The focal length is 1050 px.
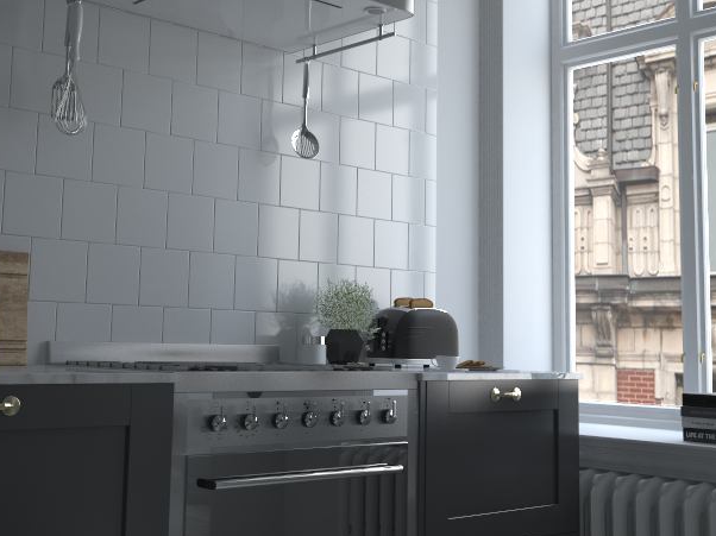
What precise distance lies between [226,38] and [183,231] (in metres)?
0.62

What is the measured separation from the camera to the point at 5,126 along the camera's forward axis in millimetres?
2697

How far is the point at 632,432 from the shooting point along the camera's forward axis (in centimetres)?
359

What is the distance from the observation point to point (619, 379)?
3.94 m

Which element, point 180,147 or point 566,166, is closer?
point 180,147

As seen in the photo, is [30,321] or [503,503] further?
[503,503]

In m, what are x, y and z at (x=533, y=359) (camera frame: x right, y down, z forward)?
(0.66, 0.34, 4.03)

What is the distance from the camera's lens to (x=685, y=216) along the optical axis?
3740 mm

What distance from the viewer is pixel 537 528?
3144mm

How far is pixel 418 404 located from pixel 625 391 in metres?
1.36

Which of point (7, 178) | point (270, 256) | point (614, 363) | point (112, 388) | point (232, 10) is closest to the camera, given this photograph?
point (112, 388)

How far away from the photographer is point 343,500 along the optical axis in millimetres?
2635

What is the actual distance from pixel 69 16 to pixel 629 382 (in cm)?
237

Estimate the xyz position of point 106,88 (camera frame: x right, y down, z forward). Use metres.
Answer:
(-0.70, -0.50, 2.91)

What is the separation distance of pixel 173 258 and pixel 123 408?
89 centimetres

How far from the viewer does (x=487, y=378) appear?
302cm

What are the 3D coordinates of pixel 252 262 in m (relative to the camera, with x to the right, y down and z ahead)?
(-0.32, -0.02, 3.24)

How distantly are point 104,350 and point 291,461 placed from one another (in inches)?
26.4

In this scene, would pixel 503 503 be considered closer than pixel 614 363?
Yes

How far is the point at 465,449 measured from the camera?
117 inches

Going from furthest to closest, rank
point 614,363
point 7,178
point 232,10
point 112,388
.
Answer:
point 614,363 > point 232,10 > point 7,178 > point 112,388

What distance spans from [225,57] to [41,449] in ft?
4.95

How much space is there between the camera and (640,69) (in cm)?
395
